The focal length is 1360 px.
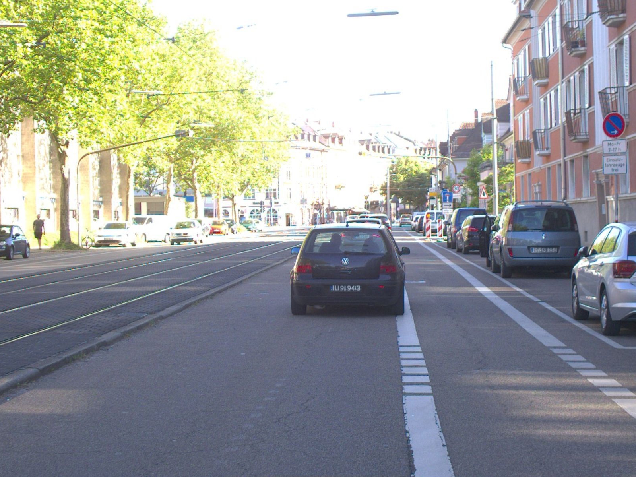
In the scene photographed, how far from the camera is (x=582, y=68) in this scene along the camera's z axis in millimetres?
52836

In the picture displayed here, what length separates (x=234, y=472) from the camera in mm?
8170

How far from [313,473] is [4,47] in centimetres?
4484

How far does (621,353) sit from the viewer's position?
15.1m

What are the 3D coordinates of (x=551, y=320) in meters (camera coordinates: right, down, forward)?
(3.38, 1.17, 19.78)

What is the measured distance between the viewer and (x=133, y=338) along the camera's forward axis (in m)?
16.6

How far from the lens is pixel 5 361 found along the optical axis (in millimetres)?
13222

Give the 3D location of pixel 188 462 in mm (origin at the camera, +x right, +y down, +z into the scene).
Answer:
(-796, 1367, 8361)

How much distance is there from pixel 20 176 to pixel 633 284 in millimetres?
64314

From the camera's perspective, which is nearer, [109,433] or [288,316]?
[109,433]

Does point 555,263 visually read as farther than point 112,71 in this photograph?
No

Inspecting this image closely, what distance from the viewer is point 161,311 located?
2026 centimetres

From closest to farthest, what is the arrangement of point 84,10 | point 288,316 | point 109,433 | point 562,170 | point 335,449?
point 335,449 < point 109,433 < point 288,316 < point 84,10 < point 562,170

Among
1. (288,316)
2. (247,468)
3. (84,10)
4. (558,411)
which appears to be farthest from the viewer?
(84,10)

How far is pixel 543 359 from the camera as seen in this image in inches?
569

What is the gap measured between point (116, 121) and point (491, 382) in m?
60.8

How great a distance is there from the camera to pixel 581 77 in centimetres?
5308

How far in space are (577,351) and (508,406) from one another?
4.69 metres

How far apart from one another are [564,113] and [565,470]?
171 ft

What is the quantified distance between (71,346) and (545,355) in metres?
5.14

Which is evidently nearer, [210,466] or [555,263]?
[210,466]

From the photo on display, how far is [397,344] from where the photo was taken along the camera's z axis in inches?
634

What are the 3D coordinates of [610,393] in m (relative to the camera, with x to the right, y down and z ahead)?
(2.52, 1.33, 11.78)
